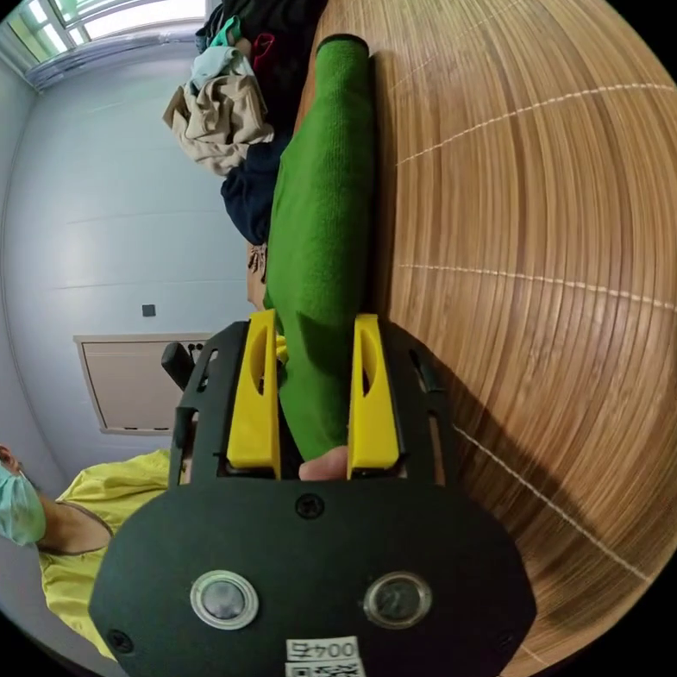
<question>depth of pixel 128,334
I need it in millimeters. Format: JSON</question>
<answer>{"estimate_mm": 1444}</answer>
<question>Pixel 512,309 — depth in millimeters? Format: JSON</question>
<answer>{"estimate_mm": 79}</answer>
<question>Could you estimate how far pixel 122,300 is from the camera in millimeters? Format: JSON</question>
<answer>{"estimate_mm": 1385}</answer>
<question>Let me know the depth of pixel 511,197. I need it in millimeters. Format: JSON</question>
<answer>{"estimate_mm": 71}</answer>
<question>I need to know if pixel 396,290 is closer than 80 mm to the camera. Format: JSON</question>
<answer>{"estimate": false}</answer>
<question>I'd like to know the distance between pixel 511,197 and pixel 122,300. I need it in millimeters. Format: JSON</question>
<answer>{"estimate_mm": 2203}</answer>
